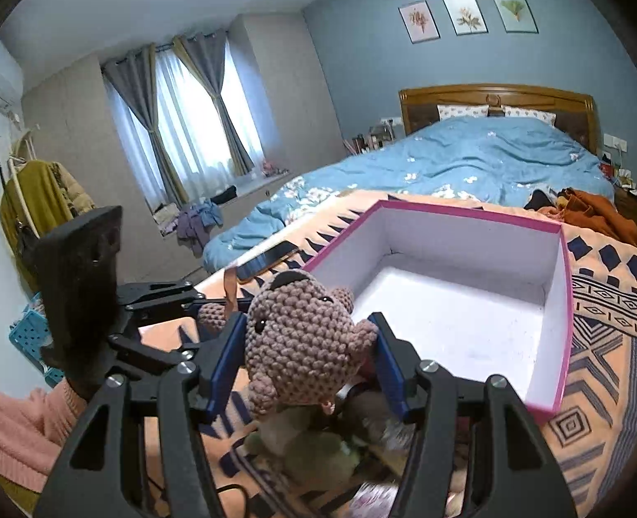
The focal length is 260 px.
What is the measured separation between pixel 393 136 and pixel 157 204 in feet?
8.026

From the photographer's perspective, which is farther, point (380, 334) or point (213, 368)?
point (380, 334)

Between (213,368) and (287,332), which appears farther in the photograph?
(287,332)

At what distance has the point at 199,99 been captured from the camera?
2028 millimetres

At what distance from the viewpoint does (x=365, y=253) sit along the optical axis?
0.385m

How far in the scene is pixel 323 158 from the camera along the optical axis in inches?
112.66

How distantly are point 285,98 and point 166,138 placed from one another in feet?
4.320

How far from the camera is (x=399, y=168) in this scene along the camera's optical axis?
4.230 ft

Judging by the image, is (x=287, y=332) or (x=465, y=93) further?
(x=465, y=93)

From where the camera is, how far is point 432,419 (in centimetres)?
5.3

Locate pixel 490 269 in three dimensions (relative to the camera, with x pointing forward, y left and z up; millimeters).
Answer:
(312, -253, -16)

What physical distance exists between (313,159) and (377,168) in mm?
1643

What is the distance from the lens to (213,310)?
0.168 m

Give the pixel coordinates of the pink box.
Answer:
(561, 324)

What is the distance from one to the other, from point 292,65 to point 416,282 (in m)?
2.916

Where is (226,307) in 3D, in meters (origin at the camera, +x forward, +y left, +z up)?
(0.171, 0.065, -0.035)

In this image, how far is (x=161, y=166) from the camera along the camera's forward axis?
195.1 cm

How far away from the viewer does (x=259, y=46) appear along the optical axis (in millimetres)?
1927
